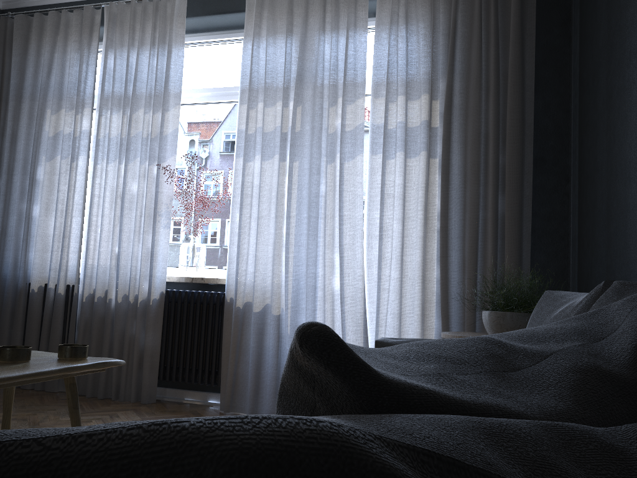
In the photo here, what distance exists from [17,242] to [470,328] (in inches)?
126

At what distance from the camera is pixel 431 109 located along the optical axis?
3.25m

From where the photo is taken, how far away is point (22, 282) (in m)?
3.94

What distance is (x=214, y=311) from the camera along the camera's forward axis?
11.8 ft

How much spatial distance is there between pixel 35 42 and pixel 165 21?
3.59ft

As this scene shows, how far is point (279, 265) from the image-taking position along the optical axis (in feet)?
11.1

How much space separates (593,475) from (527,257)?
9.62 feet

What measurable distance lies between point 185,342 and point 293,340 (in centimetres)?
334

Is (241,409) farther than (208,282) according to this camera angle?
No

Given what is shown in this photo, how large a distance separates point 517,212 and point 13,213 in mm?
3505

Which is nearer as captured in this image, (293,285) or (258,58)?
(293,285)

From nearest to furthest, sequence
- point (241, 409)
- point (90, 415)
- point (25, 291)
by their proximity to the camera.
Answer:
point (90, 415), point (241, 409), point (25, 291)

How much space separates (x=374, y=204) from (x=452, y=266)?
1.93 feet

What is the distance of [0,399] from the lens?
3481 mm

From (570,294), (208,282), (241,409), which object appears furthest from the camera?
(208,282)

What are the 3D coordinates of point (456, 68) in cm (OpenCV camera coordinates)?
(81, -106, 325)

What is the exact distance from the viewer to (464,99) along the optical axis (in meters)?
3.25

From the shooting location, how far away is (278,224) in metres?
3.42

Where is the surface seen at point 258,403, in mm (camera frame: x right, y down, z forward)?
(-367, 948, 3370)

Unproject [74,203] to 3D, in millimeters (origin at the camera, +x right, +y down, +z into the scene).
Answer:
(-1737, -314, 3934)

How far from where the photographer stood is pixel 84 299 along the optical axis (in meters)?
3.74

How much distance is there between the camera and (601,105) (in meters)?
2.50

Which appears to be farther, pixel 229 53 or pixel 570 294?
pixel 229 53
